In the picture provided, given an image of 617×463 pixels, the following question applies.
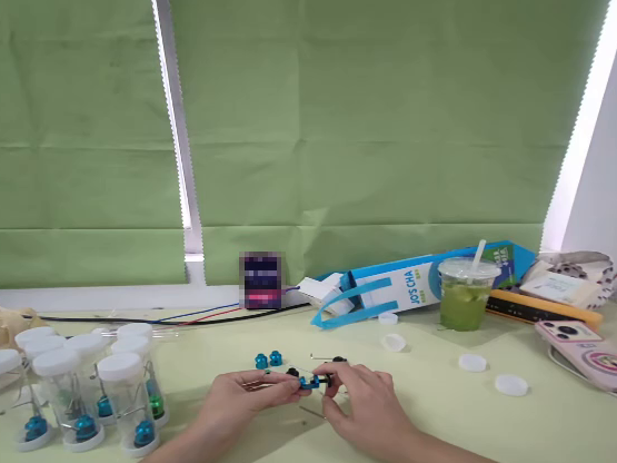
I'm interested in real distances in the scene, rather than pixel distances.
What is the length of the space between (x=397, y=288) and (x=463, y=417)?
0.996ft

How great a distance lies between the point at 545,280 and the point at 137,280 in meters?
0.773

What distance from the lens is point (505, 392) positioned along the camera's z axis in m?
0.400

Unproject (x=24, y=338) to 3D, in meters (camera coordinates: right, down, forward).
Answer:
(-0.298, 0.150, 0.357)

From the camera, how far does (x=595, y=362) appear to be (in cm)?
43.4

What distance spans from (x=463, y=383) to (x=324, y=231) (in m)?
0.390

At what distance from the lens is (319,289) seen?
25.40 inches

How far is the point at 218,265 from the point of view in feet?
2.249

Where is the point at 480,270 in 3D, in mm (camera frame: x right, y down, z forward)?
(278, 85, 556)

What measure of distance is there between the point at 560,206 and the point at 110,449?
87.1 cm

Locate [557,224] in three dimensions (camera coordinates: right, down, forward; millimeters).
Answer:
(507, -16, 715)

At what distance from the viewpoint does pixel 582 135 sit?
0.663 meters

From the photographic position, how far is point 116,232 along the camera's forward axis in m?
0.672

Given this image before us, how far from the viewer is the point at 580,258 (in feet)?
2.258

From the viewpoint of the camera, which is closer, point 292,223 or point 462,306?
point 462,306

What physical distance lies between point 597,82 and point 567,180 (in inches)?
8.22

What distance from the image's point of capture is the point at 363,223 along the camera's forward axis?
66.4 centimetres

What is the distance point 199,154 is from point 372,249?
39.3 cm

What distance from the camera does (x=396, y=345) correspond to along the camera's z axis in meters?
0.514
